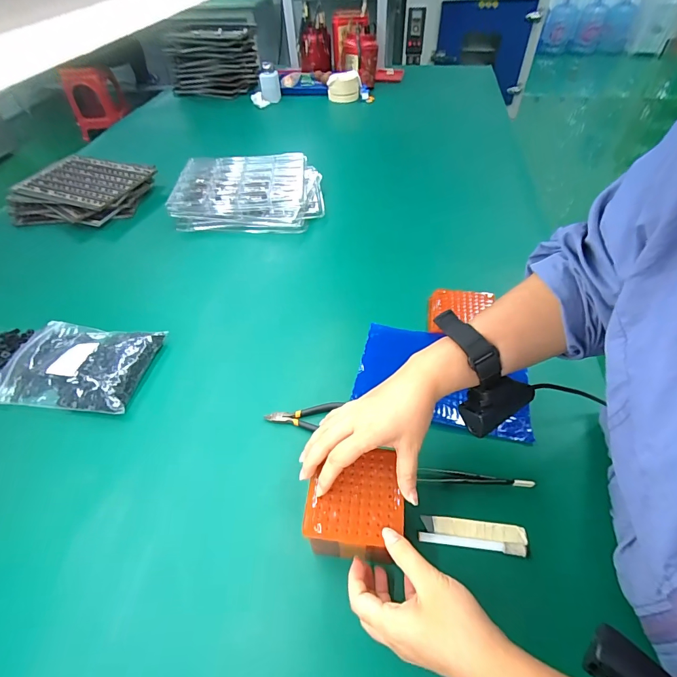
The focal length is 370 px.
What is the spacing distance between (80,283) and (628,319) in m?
0.86

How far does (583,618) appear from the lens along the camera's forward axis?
0.32 m

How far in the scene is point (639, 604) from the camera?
30.5cm

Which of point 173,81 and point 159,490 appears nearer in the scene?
point 159,490

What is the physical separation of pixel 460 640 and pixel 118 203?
0.88 metres

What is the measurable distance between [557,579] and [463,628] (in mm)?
154

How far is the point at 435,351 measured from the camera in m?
0.35

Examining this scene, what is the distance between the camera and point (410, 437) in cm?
33.7

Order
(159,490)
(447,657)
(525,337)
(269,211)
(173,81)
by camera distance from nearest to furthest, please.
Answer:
(447,657)
(525,337)
(159,490)
(269,211)
(173,81)

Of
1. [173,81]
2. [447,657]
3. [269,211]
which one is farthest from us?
[173,81]

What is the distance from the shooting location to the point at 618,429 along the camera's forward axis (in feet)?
0.90

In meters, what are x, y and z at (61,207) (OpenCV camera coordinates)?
(-0.562, -0.266, 0.754)

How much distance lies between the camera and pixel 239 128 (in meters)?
1.19

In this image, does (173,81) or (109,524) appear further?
(173,81)

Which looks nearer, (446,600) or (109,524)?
(446,600)

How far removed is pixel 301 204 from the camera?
0.72 meters

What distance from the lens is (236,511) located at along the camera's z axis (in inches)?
18.48

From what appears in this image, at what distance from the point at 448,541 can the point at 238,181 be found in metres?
0.75

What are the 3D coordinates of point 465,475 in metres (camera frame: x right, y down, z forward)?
(0.141, 0.153, 0.415)

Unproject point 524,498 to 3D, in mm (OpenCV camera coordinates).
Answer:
(198, 171, 398)

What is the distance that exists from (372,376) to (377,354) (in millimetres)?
37

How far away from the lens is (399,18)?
217.5 centimetres

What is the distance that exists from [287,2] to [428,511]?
163.9 centimetres
